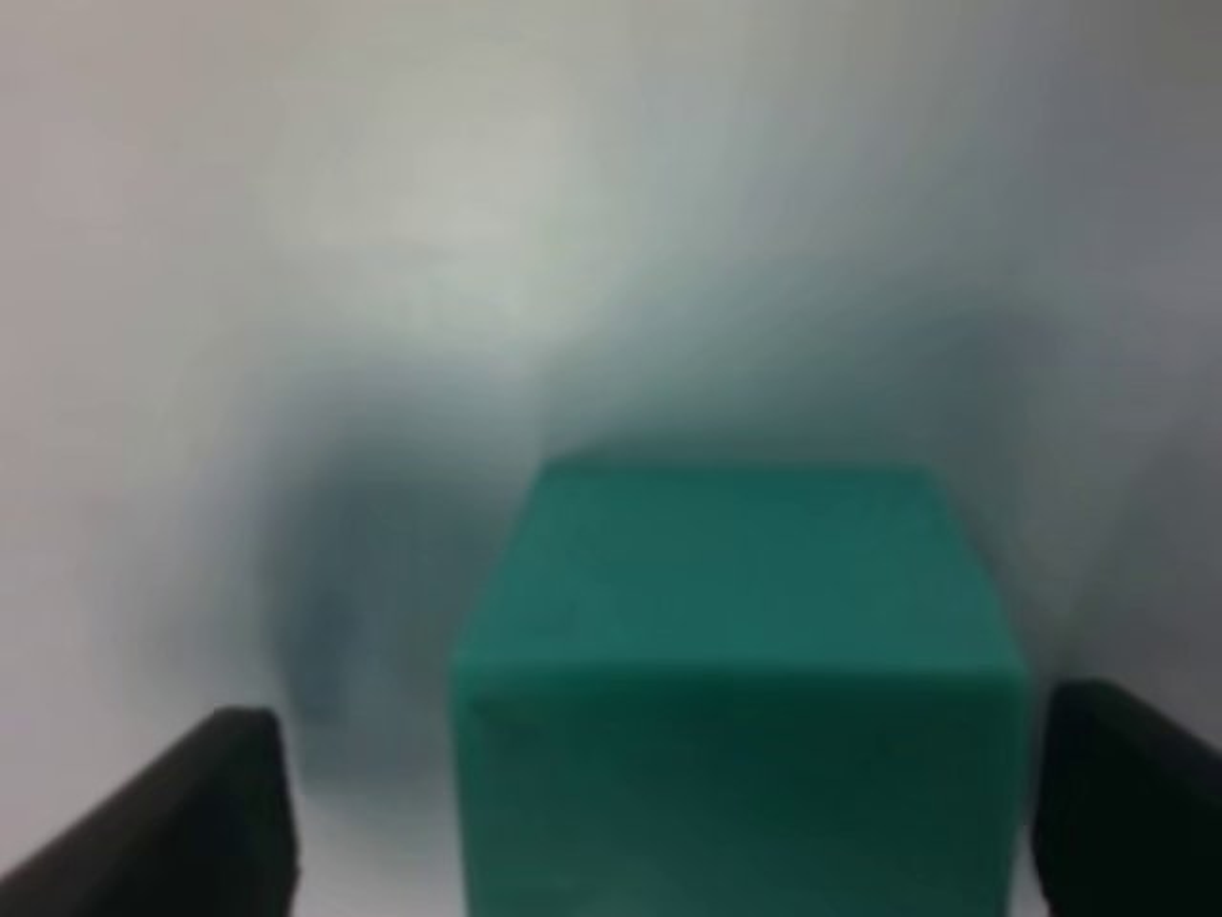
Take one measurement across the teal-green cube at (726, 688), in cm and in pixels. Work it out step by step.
True size ≈ 4.3 cm
Endpoints: (451, 688), (1026, 688)
Apparent size = 1026 − 451 = 575 px
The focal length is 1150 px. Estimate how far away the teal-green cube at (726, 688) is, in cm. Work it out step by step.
Depth = focal length × true size ÷ apparent size = 1150 × 4.3 ÷ 575 = 8.6 cm
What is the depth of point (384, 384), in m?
0.122
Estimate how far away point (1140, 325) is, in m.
0.110
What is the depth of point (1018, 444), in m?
0.115
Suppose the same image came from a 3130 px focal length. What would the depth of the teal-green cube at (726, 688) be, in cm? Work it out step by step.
Depth = focal length × true size ÷ apparent size = 3130 × 4.3 ÷ 575 = 23.4 cm
